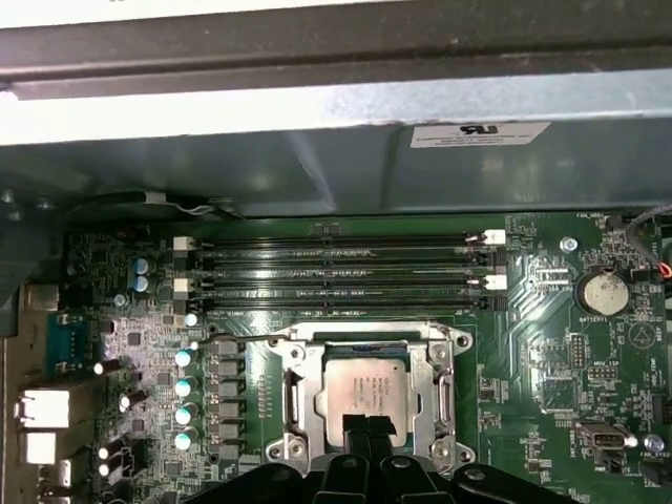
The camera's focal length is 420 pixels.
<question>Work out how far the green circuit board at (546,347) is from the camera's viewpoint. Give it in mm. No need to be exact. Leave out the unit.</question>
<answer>200</answer>
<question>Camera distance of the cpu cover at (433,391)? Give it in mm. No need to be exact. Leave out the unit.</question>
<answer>198</answer>
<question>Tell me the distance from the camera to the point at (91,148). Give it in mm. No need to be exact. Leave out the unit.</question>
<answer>119</answer>
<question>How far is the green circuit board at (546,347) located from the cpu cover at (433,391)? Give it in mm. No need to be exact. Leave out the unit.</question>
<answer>59</answer>
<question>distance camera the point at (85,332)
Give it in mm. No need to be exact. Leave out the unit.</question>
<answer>219</answer>
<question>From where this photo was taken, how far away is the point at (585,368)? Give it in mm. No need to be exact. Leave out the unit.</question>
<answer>198</answer>
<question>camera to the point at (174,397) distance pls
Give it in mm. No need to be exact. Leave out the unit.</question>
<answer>215</answer>
